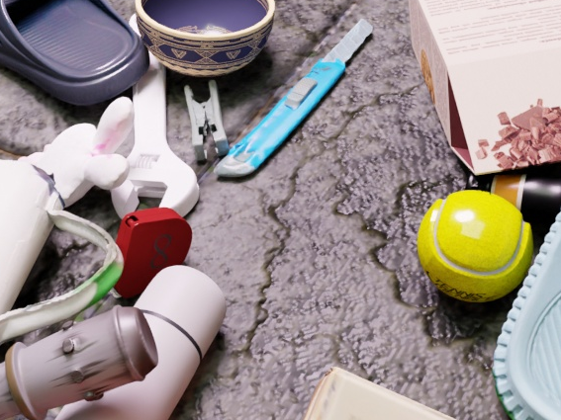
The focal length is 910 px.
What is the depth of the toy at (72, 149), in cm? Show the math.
Opposite edges: (18, 160), (125, 96)
Physical size ≈ 9.2 cm
Size in pixels = sqrt((125 - 18)^2 + (160 - 96)^2) = 125 px
Distance from the camera = focal length * physical size / size in pixels = 910 * 9.2 / 125 = 67.0 cm
